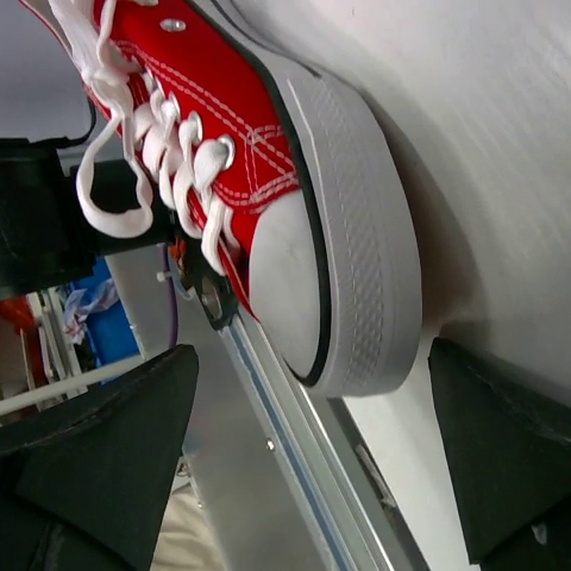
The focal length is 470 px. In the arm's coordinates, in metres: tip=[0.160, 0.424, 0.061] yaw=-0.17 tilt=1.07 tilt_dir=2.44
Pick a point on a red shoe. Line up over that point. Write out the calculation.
Red shoe: at (264, 151)
Where the gripper would land: (313, 349)
Error right in the image: about -0.011 m
Error up in the image: about 0.060 m
Image right, in the arm's axes = (cos(yaw), sin(yaw)) = (cos(-0.17), sin(-0.17)) = (0.986, -0.169)
Image up, in the arm's axes = (-sin(yaw), cos(yaw)) = (0.169, 0.986)
Move = error right * image right + error up * image up = -0.011 * (0.986, -0.169) + 0.060 * (0.169, 0.986) = (-0.001, 0.061) m
Target = tip + move = (0.160, 0.424) + (-0.001, 0.061) = (0.159, 0.485) m
Length of the move = sqrt((-0.001)^2 + 0.061^2) = 0.061 m
Lined up before the move (within 0.02 m)? 0.061 >= 0.02, so no
